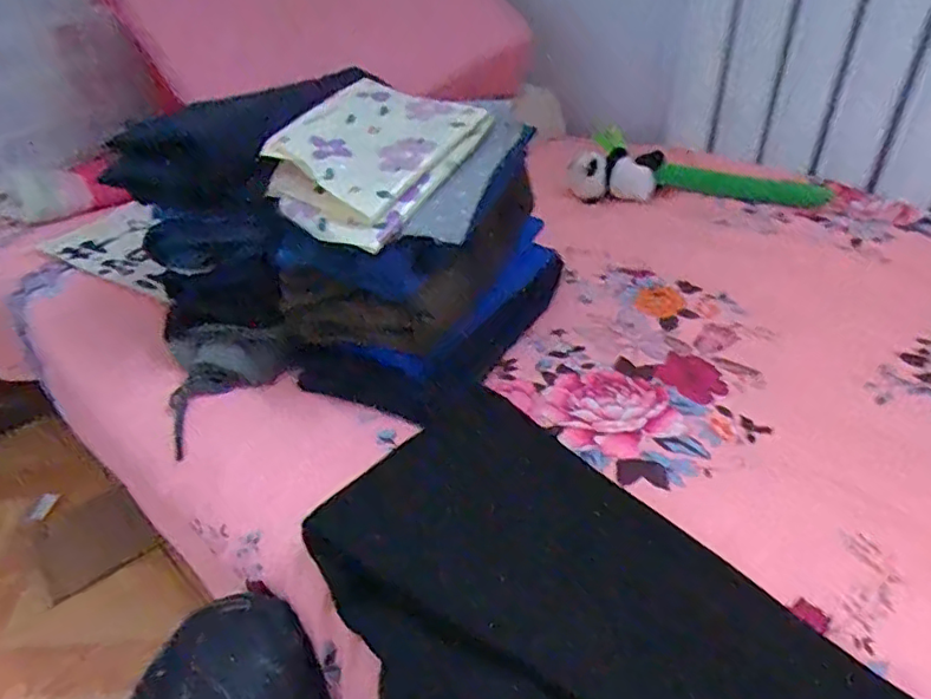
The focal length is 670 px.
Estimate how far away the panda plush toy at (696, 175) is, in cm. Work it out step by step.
Edges: (593, 136), (830, 201)
Actual size ~ 36.5 cm
Apparent size = sqrt((830 - 593)**2 + (201 - 136)**2) = 246 px
Depth = focal length * actual size / apparent size = 670 * 36.5 / 246 = 99.4 cm
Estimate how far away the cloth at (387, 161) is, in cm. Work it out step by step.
Edges: (450, 101), (320, 240)
Actual size ~ 18.4 cm
Apparent size = sqrt((450 - 320)**2 + (240 - 101)**2) = 190 px
Depth = focal length * actual size / apparent size = 670 * 18.4 / 190 = 64.9 cm
